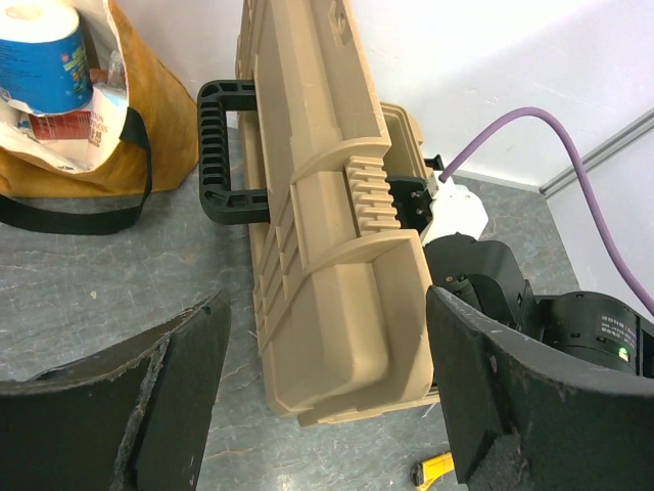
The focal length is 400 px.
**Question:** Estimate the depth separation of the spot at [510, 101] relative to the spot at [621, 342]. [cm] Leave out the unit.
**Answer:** 51.6

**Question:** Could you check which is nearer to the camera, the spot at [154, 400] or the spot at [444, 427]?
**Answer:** spot at [154, 400]

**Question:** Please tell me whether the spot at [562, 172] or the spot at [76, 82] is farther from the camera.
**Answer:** spot at [562, 172]

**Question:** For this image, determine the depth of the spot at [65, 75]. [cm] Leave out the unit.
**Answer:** 49.6

